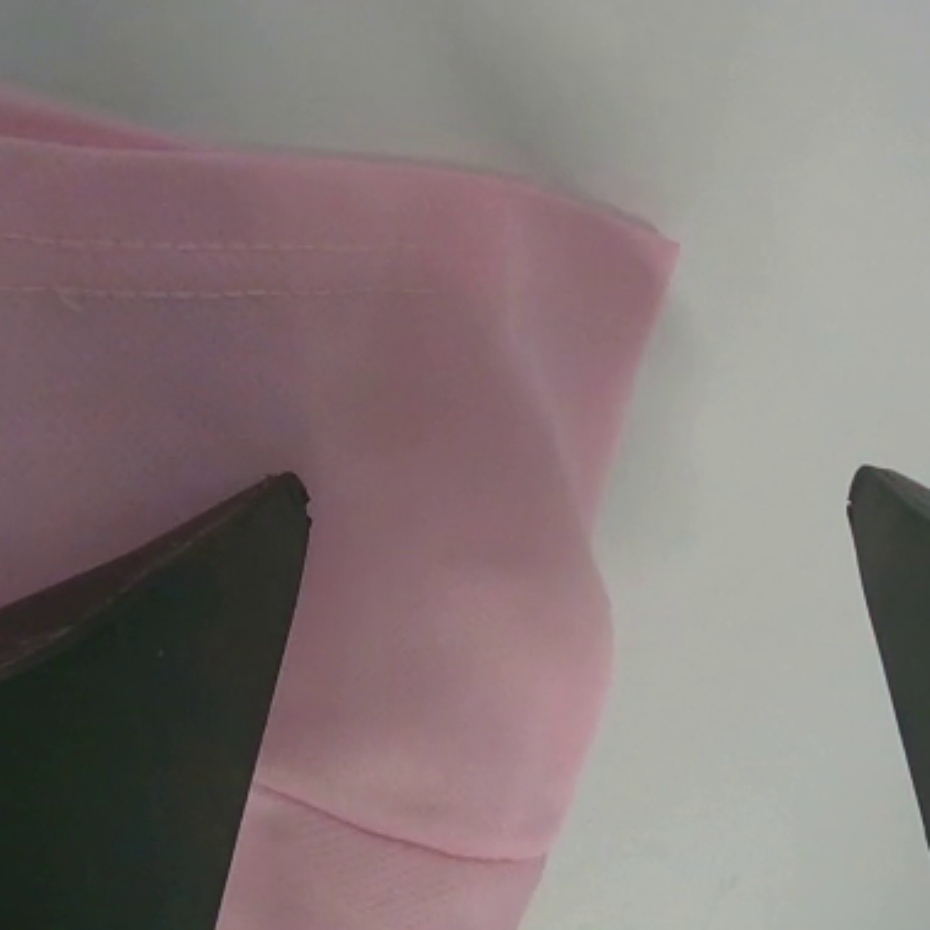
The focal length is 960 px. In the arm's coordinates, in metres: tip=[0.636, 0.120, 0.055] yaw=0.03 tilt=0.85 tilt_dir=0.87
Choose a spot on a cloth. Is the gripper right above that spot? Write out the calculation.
Cloth: pixel (77, 325)
Going straight down, the gripper lands at: (492, 454)
Gap right in the image ~ -0.062 m
Gap up in the image ~ 0.032 m
Image right, in the arm's axes = (cos(yaw), sin(yaw)) = (cos(0.03), sin(0.03)) = (1.000, 0.030)
Image up, in the arm's axes = (-sin(yaw), cos(yaw)) = (-0.030, 1.000)
Move = gap right * image right + gap up * image up = -0.062 * (1.000, 0.030) + 0.032 * (-0.030, 1.000) = (-0.063, 0.030) m
Goal = tip + move = (0.636, 0.120) + (-0.063, 0.030) = (0.573, 0.150) m
Distance to move = sqrt((-0.063)**2 + 0.030**2) = 0.070 m
Lined up (within 0.02 m)? 0.070 >= 0.02, so no
